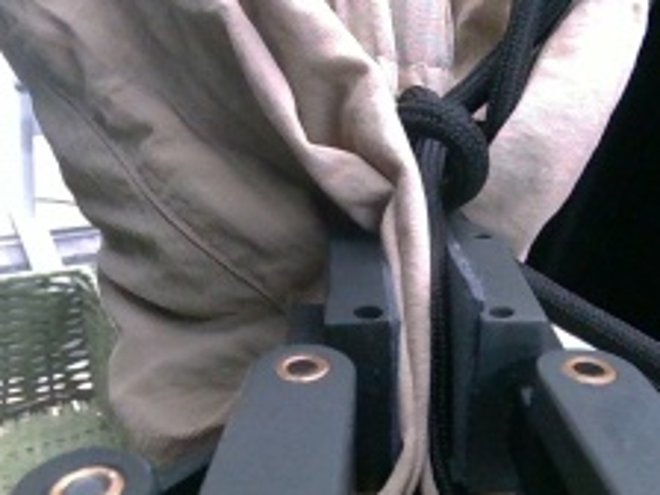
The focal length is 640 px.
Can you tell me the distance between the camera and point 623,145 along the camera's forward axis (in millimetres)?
1418

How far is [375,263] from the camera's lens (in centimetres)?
9.8

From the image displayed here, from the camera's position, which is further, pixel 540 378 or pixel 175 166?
pixel 175 166

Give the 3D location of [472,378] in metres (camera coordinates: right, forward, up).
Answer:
(0.020, 0.085, -0.018)

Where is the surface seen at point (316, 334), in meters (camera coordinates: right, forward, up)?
(-0.002, 0.090, -0.012)

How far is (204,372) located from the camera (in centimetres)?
13.8

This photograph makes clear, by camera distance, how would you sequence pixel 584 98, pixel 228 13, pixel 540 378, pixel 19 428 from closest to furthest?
pixel 540 378
pixel 228 13
pixel 584 98
pixel 19 428

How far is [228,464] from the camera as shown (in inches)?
2.42

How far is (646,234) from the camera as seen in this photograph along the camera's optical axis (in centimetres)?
137.0

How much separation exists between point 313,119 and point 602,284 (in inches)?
60.09

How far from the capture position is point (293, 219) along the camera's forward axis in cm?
11.9

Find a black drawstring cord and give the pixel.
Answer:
[443,142]

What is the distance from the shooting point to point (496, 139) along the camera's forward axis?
123 millimetres

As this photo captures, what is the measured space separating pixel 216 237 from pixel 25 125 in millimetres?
1750

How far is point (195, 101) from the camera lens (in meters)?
0.118

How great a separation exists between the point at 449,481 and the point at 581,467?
33 mm

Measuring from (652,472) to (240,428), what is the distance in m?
0.041

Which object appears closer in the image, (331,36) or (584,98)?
(331,36)
